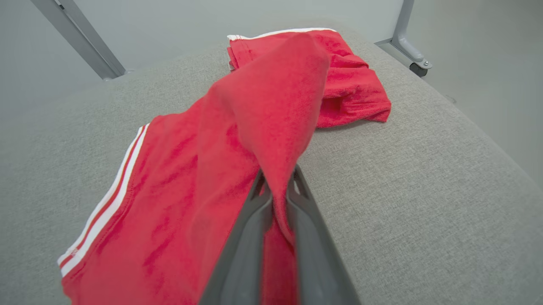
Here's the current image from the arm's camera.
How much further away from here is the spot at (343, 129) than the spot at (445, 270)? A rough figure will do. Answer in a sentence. The spot at (343, 129) is farther from the camera than the spot at (445, 270) by 8 cm.
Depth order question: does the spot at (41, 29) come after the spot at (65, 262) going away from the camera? yes
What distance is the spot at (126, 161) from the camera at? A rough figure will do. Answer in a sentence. The estimated depth of the spot at (126, 161) from the camera is 22 cm.
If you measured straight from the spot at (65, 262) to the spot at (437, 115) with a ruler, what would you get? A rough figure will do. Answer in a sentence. Measured point to point, the spot at (65, 262) and the spot at (437, 115) are 38 cm apart.
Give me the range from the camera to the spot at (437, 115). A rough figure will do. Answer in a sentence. From the viewpoint of this photo, the spot at (437, 115) is 22 cm away.
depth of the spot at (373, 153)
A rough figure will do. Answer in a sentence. The spot at (373, 153) sits 20 cm from the camera.
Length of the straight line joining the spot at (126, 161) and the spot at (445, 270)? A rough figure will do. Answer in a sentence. The actual distance between the spot at (126, 161) and the spot at (445, 270) is close to 30 cm.
